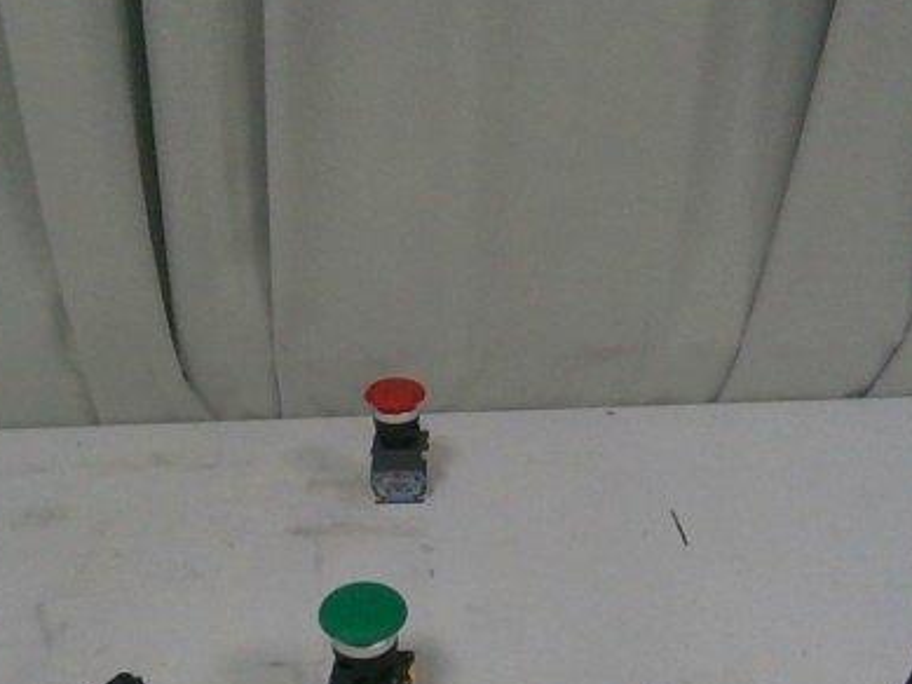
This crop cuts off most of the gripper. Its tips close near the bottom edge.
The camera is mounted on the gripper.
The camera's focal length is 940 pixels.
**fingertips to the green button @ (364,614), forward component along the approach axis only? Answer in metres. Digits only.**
0.239

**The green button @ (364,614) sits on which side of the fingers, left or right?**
left

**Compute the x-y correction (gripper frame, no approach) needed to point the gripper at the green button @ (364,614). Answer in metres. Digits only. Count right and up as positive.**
(-0.031, -0.185)

